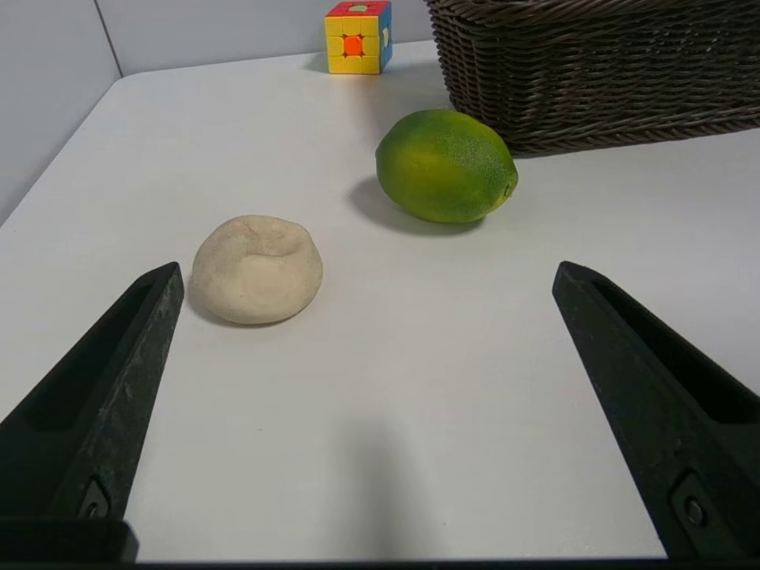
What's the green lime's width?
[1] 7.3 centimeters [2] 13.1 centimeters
1

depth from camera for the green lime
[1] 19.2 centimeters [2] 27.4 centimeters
2

